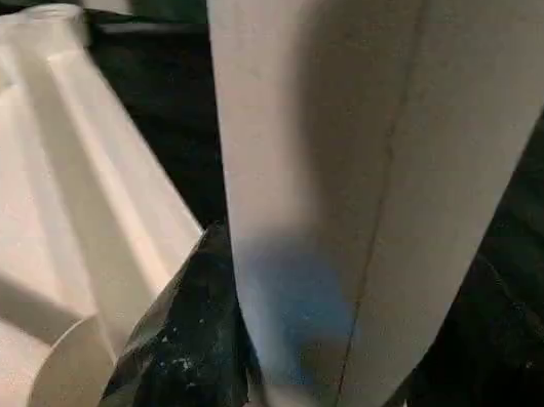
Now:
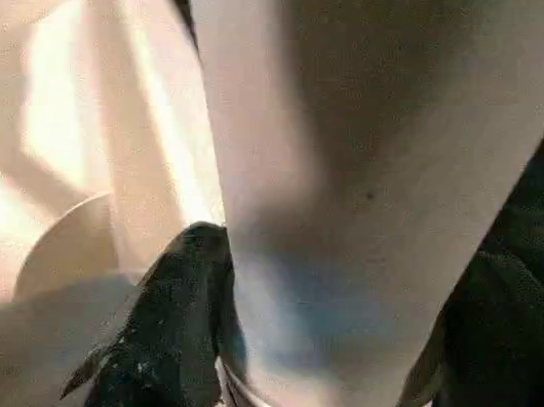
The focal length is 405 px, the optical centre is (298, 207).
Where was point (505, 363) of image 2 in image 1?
on the gripper
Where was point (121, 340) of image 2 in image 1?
on the gripper
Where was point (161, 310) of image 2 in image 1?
on the gripper
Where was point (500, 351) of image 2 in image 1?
on the gripper
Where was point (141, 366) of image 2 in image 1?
on the gripper
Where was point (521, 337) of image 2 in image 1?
on the gripper
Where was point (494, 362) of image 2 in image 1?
on the gripper
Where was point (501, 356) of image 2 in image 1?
on the gripper
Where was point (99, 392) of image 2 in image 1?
on the gripper
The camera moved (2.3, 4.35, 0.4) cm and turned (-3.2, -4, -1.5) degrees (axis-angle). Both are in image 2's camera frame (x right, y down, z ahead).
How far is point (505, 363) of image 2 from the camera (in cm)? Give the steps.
Match in image 1: it moves with the camera, so can't triangulate
Estimated depth ≈ 6.6 cm
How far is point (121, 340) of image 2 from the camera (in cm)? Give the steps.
Match in image 1: it moves with the camera, so can't triangulate
Estimated depth ≈ 6.3 cm
